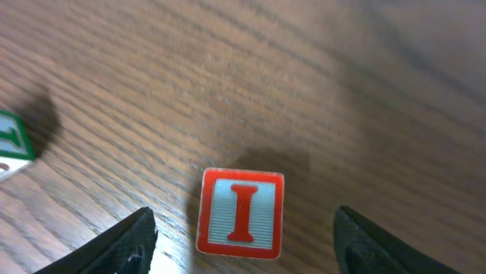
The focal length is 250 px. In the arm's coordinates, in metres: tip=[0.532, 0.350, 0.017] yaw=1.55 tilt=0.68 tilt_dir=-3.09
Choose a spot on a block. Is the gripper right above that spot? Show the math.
Block: pixel (241, 193)
Going straight down, the gripper lands at: (240, 226)
Offset right in the image ~ 0.001 m
Offset up in the image ~ 0.012 m
Image right, in the arm's axes = (cos(yaw), sin(yaw)) = (cos(1.55), sin(1.55)) = (0.021, 1.000)
Image up, in the arm's axes = (-sin(yaw), cos(yaw)) = (-1.000, 0.021)
Move = offset right * image right + offset up * image up = 0.001 * (0.021, 1.000) + 0.012 * (-1.000, 0.021) = (-0.012, 0.001) m
Goal = tip + move = (0.532, 0.350) + (-0.012, 0.001) = (0.520, 0.351) m
Distance to move = sqrt((-0.012)**2 + 0.001**2) = 0.012 m
Lined up (within 0.02 m)? 0.012 < 0.02, so yes
